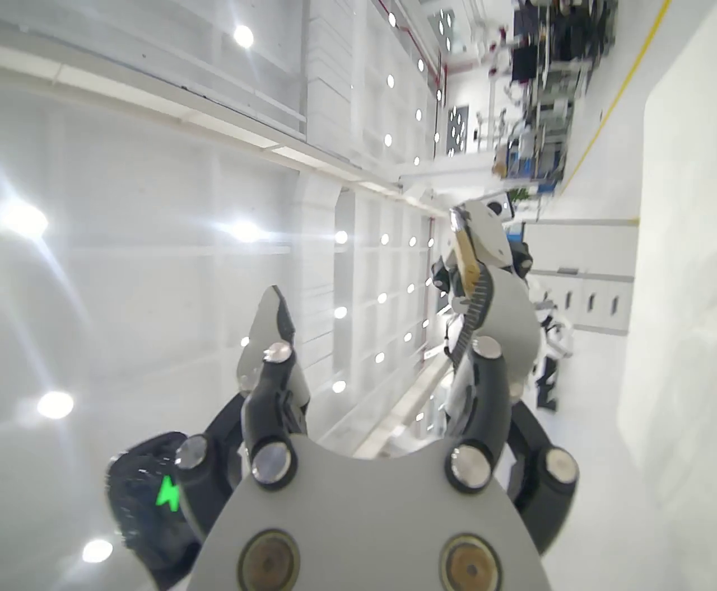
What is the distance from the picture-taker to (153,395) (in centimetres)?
297.9

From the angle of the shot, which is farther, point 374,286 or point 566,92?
point 374,286

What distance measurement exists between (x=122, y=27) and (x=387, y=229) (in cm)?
497.5

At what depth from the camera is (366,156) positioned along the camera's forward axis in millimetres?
5213

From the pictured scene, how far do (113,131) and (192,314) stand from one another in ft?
6.955

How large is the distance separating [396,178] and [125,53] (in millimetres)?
4636

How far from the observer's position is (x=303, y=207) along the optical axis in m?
4.319

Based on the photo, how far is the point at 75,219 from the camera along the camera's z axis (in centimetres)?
234.3

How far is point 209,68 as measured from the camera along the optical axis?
9.646ft

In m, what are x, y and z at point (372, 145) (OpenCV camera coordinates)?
(0.232, -2.824, 5.416)

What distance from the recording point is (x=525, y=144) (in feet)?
15.454

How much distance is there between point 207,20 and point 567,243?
440.0 cm

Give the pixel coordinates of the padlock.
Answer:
[466, 261]

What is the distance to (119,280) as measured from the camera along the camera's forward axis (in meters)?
2.650

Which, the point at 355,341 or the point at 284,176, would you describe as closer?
the point at 284,176

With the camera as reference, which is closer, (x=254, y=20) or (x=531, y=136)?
(x=254, y=20)

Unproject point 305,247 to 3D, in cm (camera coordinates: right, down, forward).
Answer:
(-91.9, -60.0, 444.1)

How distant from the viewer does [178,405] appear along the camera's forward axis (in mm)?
3209
